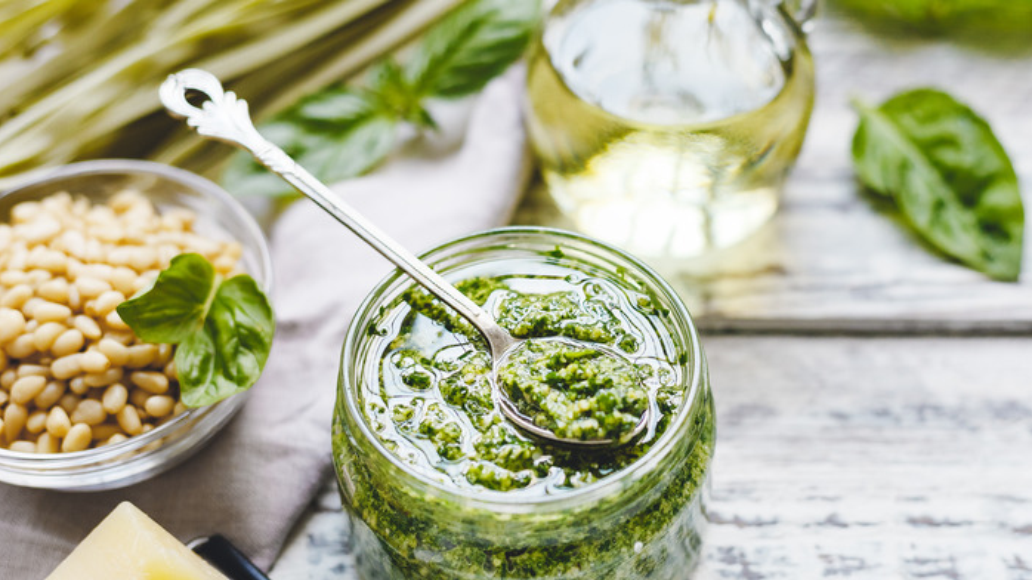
[request] How far from the camera would you say the jar rim is (inches)?
[reply] Roughly 13.0 inches.
[request] How far from the camera would you say the silver spoon is (inches)?
[reply] Roughly 14.5 inches.
[request] What is the length of the silver spoon at its widest or tallest, whichever is longer (inches)?
[reply] Roughly 5.3 inches.
[request] Planning a pinch grasp on the jar rim: how wide is it (inches)?
[reply] Roughly 3.0 inches.
